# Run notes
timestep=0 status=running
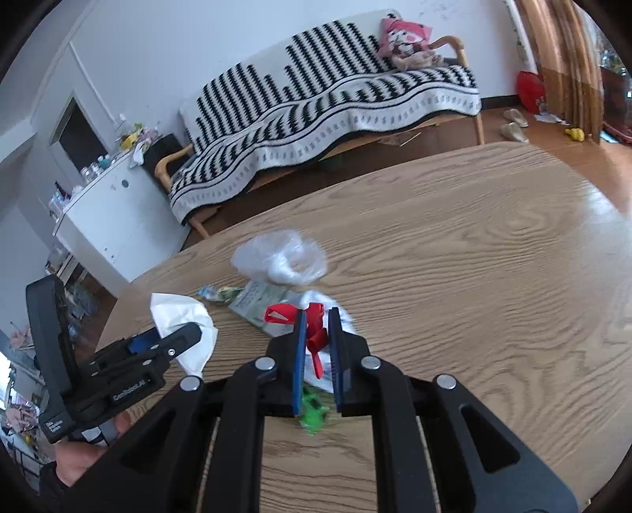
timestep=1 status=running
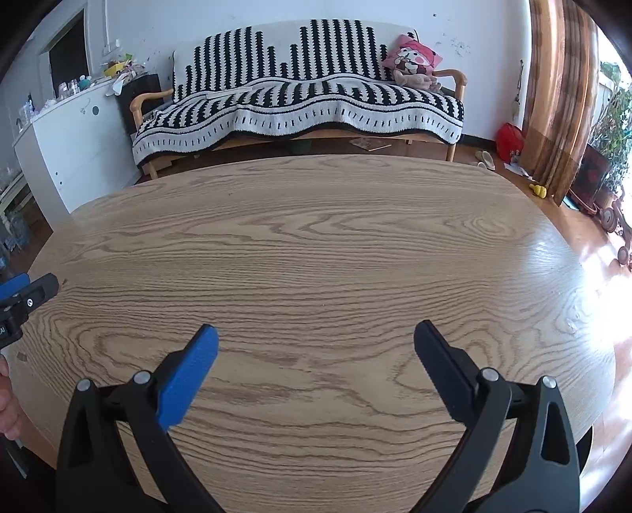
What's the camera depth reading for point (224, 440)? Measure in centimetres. About 13.5 centimetres
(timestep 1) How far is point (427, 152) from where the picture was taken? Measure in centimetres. About 149.6 centimetres
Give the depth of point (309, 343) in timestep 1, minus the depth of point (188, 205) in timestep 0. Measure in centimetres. -93.6 centimetres
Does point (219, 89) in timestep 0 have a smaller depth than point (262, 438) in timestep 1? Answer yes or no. No
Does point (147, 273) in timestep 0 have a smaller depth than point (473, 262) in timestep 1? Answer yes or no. No
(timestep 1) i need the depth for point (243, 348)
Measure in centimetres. About 19.1 centimetres
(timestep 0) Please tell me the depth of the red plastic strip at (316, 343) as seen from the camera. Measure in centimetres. About 11.1 centimetres
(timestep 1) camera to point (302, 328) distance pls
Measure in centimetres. About 20.3 centimetres
